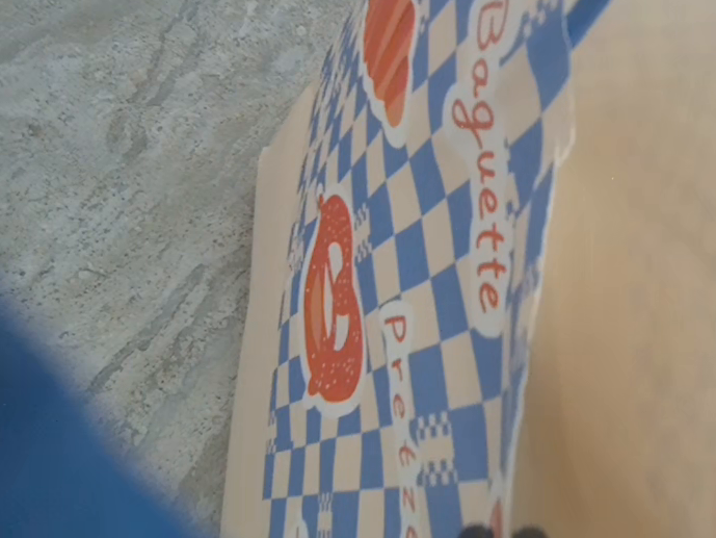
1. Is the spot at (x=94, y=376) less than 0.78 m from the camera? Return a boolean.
True
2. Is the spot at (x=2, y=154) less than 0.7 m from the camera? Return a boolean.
True
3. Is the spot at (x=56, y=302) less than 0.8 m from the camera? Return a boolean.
True
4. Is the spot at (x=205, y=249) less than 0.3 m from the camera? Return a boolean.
False
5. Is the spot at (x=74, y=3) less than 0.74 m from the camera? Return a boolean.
True
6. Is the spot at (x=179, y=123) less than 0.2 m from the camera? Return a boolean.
False
